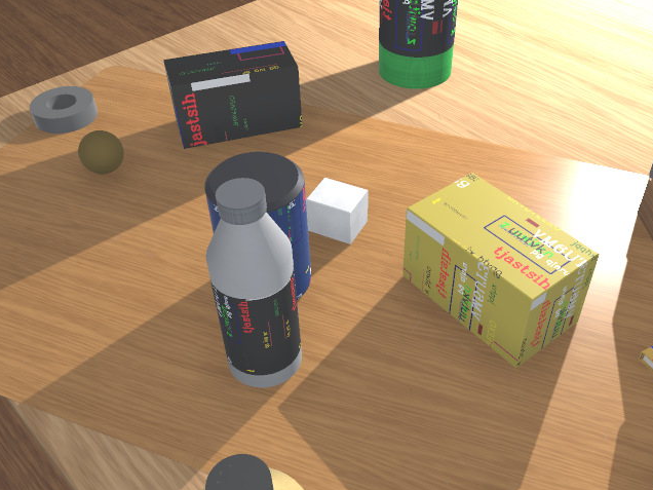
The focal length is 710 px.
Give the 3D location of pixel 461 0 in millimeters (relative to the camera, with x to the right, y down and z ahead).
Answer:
(191, -345, 1005)

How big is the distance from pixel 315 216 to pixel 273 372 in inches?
6.72

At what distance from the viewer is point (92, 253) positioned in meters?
0.64

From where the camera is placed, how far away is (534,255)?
508 mm

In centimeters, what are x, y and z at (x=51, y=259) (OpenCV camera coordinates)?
(-24.2, 1.3, 63.5)

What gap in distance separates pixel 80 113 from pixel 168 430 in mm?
419

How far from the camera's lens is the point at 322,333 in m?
0.56

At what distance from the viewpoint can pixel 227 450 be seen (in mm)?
486

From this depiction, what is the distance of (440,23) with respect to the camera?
0.78 m

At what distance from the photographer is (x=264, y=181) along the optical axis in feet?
1.73

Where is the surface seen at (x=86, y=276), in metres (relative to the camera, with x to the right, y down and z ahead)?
(-0.206, 0.028, 0.617)

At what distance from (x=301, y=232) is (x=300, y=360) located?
0.10 metres

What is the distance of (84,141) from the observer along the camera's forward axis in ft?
2.30

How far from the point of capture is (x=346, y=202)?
0.62 meters

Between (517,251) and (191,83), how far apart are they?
0.37 m

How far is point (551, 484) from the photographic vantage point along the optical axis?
45.6 cm
